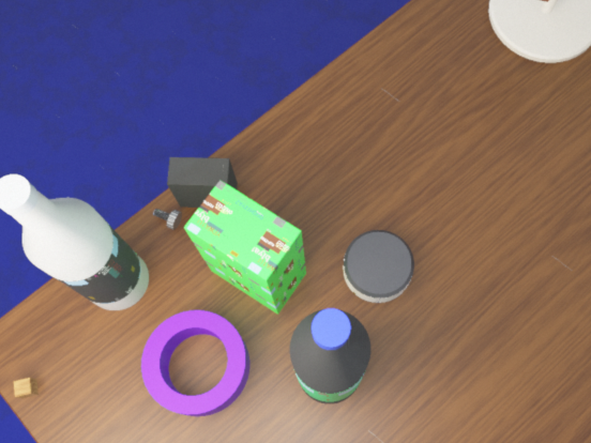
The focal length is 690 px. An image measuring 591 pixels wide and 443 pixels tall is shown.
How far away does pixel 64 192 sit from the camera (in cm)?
189.5

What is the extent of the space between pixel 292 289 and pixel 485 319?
23.8 centimetres

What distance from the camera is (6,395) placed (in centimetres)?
83.0

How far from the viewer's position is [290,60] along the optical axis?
1996 mm

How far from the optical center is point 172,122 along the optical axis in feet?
6.390

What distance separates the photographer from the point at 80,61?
6.627 feet

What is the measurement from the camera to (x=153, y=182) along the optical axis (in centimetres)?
189.3

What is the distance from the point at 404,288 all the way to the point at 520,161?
0.244 metres

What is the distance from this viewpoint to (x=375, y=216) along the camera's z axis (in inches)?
34.65

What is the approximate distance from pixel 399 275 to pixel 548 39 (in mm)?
405

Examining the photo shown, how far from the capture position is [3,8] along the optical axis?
2.086 meters

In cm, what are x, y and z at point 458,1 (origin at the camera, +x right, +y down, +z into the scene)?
(23.2, -31.3, 97.7)

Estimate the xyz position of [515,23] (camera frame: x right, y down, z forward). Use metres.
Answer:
(0.305, -0.275, 0.946)

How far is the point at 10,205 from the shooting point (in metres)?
0.579

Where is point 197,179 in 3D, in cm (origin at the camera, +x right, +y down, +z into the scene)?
(-11.3, -4.9, 82.0)

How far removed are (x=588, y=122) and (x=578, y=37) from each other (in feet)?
0.403
